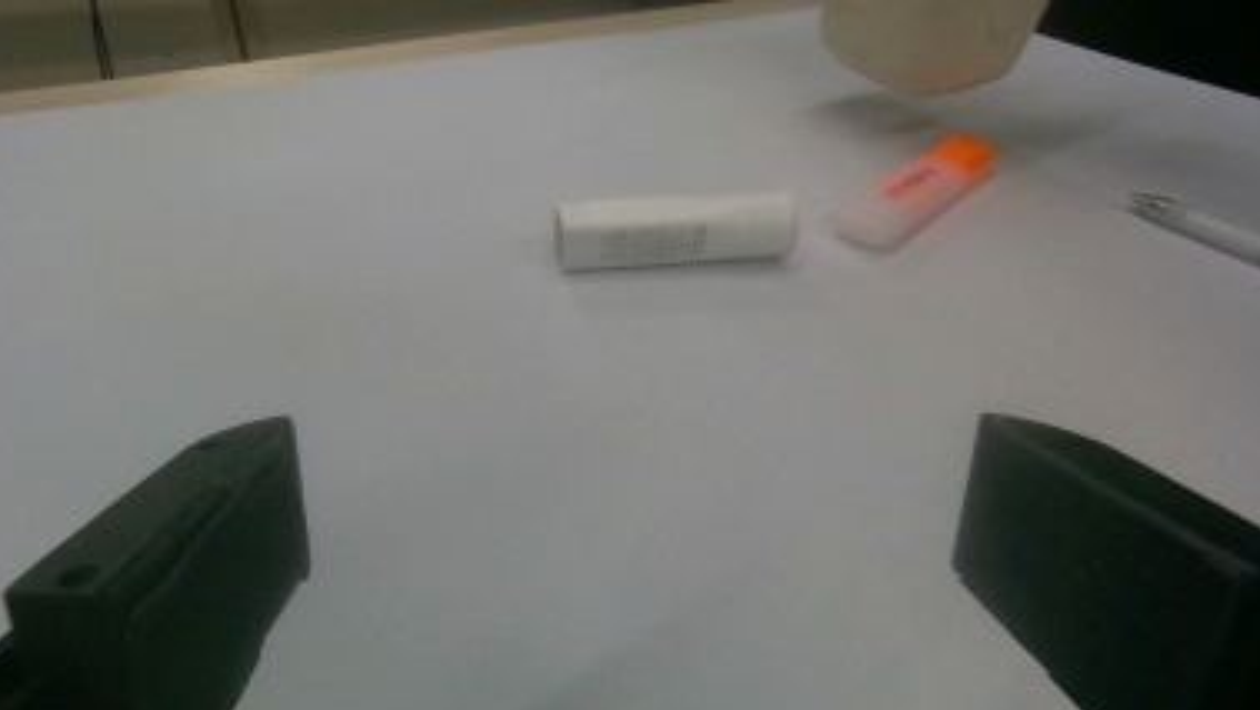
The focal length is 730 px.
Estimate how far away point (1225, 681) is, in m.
0.061
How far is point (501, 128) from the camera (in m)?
0.354
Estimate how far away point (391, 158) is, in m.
0.323
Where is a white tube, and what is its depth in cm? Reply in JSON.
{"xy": [675, 235], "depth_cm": 26.0}
